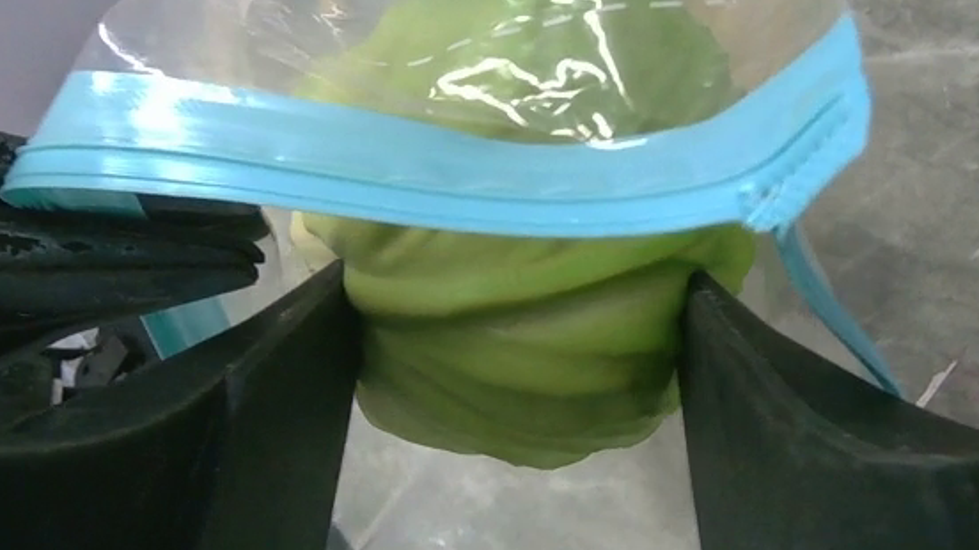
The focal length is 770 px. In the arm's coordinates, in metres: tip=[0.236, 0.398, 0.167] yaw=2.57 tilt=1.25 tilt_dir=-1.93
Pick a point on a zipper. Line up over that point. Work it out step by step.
Zipper: pixel (458, 162)
Where the gripper would land: (519, 281)
Offset right in the image ≈ 0.024 m (measured in the arm's xy plane; from this camera angle, the point appears left of the landing spot)
Offset up in the image ≈ 0.005 m
Image right, in the arm's axes = (cos(yaw), sin(yaw)) = (cos(2.57), sin(2.57)) = (-0.841, 0.541)
Image up, in the arm's axes = (-sin(yaw), cos(yaw)) = (-0.541, -0.841)
Move = offset right · image right + offset up · image up = 0.024 · (-0.841, 0.541) + 0.005 · (-0.541, -0.841) = (-0.023, 0.009) m
Goal = tip + move = (0.236, 0.398) + (-0.023, 0.009) = (0.213, 0.407) m
Length of the move = √((-0.023)² + 0.009²) = 0.025 m
Lined up already (within 0.02 m)? 0.025 ≥ 0.02, so no
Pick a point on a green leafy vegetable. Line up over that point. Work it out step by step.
Green leafy vegetable: pixel (511, 384)
Where the gripper would land: (519, 281)
Offset right in the image ≈ 0.009 m
Offset up in the image ≈ -0.021 m
Image right, in the arm's axes = (cos(yaw), sin(yaw)) = (cos(2.57), sin(2.57)) = (-0.841, 0.541)
Image up, in the arm's axes = (-sin(yaw), cos(yaw)) = (-0.541, -0.841)
Move = offset right · image right + offset up · image up = 0.009 · (-0.841, 0.541) + (-0.021) · (-0.541, -0.841) = (0.004, 0.023) m
Goal = tip + move = (0.236, 0.398) + (0.004, 0.023) = (0.240, 0.421) m
Length of the move = √(0.004² + 0.023²) = 0.023 m
Lined up already (within 0.02 m)? 0.023 ≥ 0.02, so no
